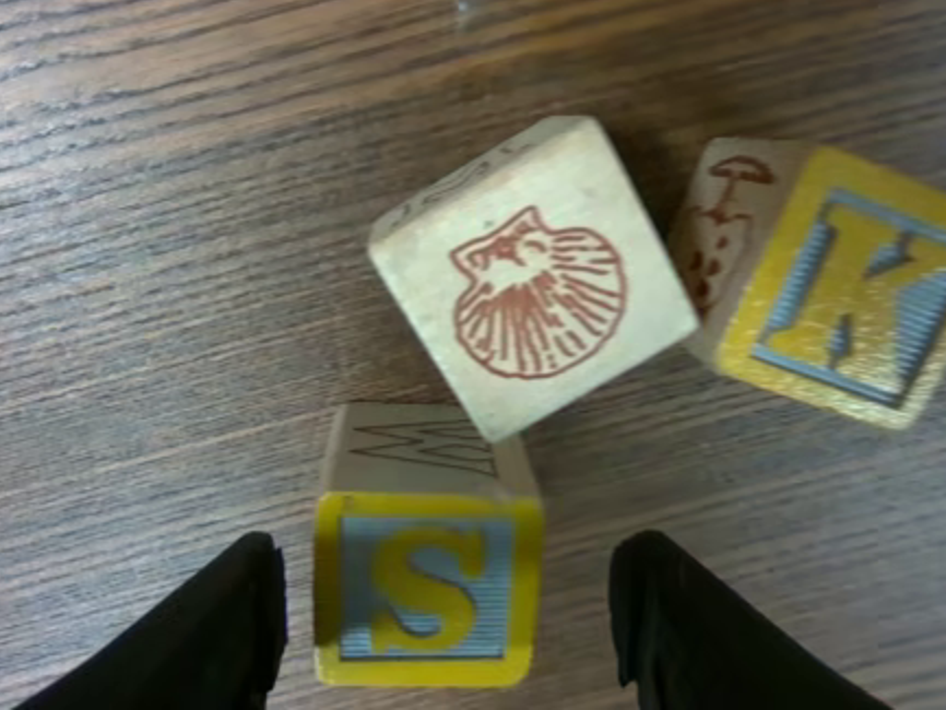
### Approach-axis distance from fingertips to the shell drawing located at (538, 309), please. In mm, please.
6 mm

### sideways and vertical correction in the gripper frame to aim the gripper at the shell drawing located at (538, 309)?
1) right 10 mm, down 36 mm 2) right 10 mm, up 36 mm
2)

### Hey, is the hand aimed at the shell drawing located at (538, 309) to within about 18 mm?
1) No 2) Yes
1)

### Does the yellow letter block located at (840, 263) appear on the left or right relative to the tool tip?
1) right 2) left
1)

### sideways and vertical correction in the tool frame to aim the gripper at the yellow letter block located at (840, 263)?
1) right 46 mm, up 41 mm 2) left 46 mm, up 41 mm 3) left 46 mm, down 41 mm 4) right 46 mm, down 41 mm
1)

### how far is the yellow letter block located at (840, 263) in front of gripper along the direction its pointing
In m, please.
0.009 m

